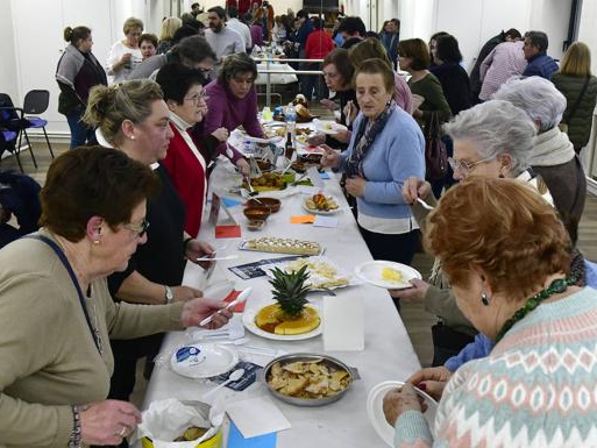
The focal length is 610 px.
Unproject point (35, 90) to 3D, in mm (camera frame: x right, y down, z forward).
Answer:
(-3318, -1688, 7595)

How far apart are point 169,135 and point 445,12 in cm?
749

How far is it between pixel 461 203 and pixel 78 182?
815 millimetres

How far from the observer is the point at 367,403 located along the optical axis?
153 centimetres

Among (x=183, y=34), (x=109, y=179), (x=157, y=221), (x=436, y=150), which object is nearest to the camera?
(x=109, y=179)

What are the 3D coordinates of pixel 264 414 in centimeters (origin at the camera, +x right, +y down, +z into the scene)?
(-8, 48, 152)

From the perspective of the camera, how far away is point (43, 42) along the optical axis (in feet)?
26.3

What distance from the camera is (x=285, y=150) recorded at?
14.5 ft

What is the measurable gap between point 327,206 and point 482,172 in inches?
51.4

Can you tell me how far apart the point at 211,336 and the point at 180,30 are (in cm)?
515

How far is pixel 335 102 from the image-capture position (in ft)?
22.3

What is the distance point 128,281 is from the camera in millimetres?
1985

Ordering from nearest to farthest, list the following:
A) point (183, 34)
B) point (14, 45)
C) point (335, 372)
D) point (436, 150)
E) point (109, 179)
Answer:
1. point (109, 179)
2. point (335, 372)
3. point (436, 150)
4. point (183, 34)
5. point (14, 45)

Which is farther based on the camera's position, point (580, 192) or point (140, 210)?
point (580, 192)

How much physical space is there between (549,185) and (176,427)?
1.89m

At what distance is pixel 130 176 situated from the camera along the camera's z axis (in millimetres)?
1394

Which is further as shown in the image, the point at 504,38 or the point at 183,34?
the point at 504,38

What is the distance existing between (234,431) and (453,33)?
8.39 m

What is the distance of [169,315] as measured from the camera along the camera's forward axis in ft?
6.13

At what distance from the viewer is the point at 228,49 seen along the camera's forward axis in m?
7.31

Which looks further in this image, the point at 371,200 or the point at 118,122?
the point at 371,200

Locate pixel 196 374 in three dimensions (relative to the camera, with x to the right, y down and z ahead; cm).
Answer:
(-28, 41, 165)

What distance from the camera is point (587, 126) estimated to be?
215 inches
